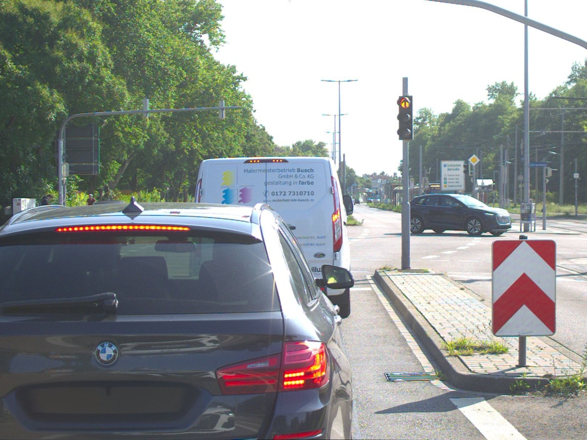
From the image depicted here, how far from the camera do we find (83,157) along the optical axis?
64524 mm

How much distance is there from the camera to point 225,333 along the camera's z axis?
4.59 m

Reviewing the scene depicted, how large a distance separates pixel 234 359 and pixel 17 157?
2285 inches

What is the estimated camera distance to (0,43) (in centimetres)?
5550

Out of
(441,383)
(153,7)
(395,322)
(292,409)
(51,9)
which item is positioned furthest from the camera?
(153,7)

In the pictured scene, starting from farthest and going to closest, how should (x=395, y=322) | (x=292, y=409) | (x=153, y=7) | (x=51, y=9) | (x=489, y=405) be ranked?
(x=153, y=7), (x=51, y=9), (x=395, y=322), (x=489, y=405), (x=292, y=409)

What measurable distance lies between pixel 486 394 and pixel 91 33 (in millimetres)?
52506

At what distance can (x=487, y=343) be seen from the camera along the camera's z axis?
11.7 m

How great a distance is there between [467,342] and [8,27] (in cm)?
4915

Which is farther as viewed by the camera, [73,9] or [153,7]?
[153,7]

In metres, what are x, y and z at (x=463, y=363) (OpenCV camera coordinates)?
(1.39, 1.16, 10.24)

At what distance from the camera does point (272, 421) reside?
455 centimetres

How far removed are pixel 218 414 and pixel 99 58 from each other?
57538 mm

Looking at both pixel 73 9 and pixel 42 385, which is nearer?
pixel 42 385

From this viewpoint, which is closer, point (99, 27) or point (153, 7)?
point (99, 27)

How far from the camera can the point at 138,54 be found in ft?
218

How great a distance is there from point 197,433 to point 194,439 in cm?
6

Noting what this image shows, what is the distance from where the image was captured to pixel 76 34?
59.0 metres

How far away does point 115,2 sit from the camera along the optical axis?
218 ft

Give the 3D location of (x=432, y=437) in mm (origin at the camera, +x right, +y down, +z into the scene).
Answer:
(877, 1359, 7912)

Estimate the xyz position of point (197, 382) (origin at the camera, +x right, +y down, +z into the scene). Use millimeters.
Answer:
(-349, 588, 4595)

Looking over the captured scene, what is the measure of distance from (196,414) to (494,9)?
23.2 m

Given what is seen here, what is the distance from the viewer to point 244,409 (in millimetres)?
4554
